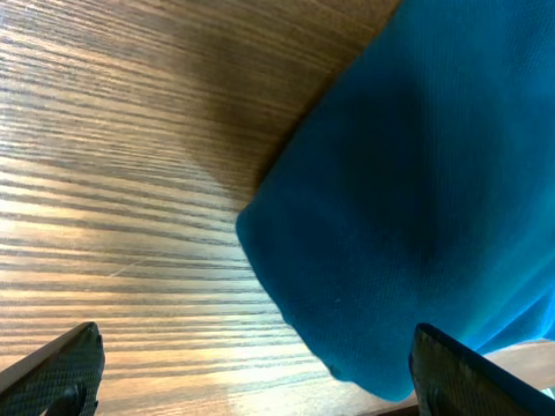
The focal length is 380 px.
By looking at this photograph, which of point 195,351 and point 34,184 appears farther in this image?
point 195,351

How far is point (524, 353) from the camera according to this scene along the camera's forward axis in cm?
45.7

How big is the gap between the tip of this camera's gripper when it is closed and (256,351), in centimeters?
13.9

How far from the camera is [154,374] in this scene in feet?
0.648

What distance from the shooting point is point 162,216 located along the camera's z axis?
0.143 meters

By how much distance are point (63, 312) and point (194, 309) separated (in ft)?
0.189

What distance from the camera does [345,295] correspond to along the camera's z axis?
128mm

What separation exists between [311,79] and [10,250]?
0.400ft

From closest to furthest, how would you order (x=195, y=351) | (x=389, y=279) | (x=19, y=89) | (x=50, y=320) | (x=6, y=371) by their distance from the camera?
1. (x=6, y=371)
2. (x=19, y=89)
3. (x=389, y=279)
4. (x=50, y=320)
5. (x=195, y=351)

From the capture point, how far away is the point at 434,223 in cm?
12.8

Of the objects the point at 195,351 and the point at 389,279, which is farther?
the point at 195,351

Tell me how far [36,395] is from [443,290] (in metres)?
0.119

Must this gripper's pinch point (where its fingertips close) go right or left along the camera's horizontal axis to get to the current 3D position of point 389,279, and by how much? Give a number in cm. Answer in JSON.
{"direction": "right", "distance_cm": 4.3}

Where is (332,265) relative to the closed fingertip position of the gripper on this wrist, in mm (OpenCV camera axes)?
(24, -14, 34)

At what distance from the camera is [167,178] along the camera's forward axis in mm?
135

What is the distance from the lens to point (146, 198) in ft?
0.445

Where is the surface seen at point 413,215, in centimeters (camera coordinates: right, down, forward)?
(4.5, 0.3, 12.8)

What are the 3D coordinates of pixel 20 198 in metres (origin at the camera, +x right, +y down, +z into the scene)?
(-0.083, -0.003, 0.117)

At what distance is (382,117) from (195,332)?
13.7cm

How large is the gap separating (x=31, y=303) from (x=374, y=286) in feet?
0.425

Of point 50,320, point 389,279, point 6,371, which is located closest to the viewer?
point 6,371

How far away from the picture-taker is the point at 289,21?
12.1 centimetres

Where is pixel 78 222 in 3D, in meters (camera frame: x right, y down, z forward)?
(-0.071, 0.005, 0.130)

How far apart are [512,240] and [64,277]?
16.9cm

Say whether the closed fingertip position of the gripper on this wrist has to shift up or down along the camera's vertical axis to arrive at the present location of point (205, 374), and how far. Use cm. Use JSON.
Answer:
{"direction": "down", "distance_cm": 6.4}

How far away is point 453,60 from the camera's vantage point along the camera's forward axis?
0.127 meters

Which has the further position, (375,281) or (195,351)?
(195,351)
